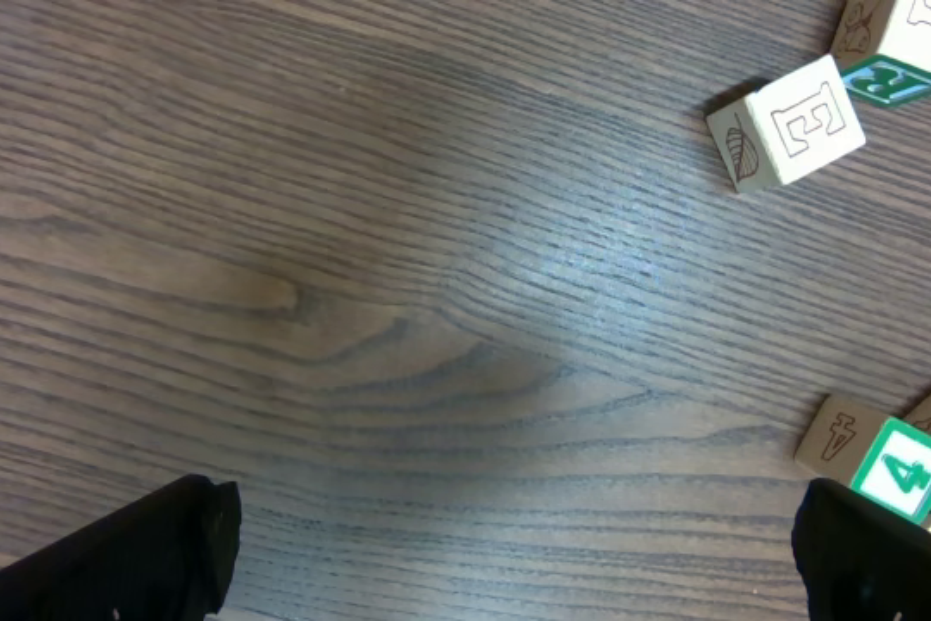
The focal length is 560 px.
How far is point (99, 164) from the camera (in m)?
0.19
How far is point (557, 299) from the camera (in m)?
0.20
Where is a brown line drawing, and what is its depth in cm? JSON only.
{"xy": [843, 432], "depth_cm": 19.7}
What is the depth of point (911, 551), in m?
0.07
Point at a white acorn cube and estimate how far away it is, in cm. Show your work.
Position in the image: (787, 130)
Opposite edges: (766, 87), (809, 173)
Apparent span = √((809 - 766)² + (173 - 87)²) = 96 px
Real span ≈ 3.0 cm
Depth = focal length × real span / apparent span = 560 × 3.0 / 96 = 17.5 cm
